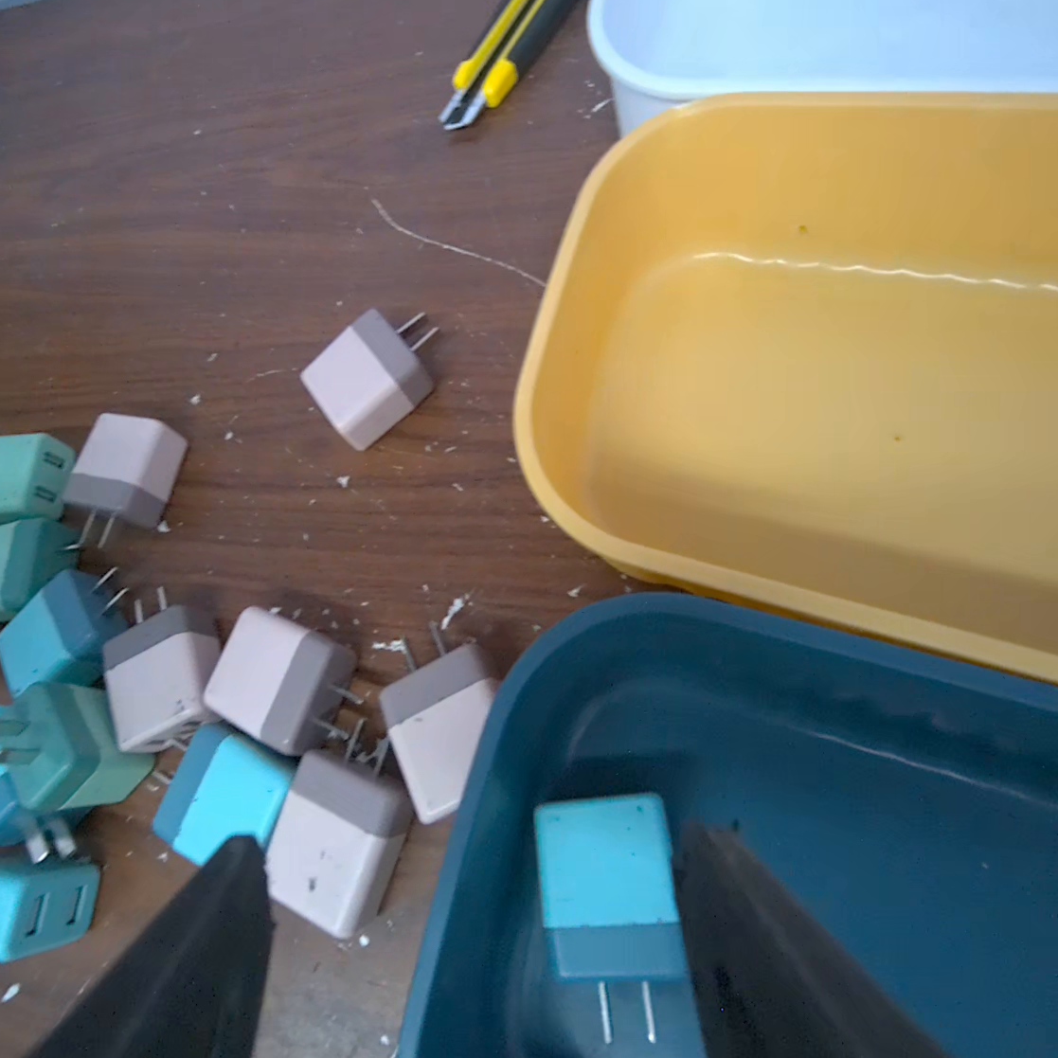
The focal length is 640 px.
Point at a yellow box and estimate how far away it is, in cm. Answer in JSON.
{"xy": [549, 331], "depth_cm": 22.6}
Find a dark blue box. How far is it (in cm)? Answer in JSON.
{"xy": [796, 665], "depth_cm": 18.1}
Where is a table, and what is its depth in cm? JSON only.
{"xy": [205, 184], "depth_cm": 43.3}
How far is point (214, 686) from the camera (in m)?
0.261
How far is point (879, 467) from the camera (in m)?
0.239
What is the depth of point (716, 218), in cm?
26.3
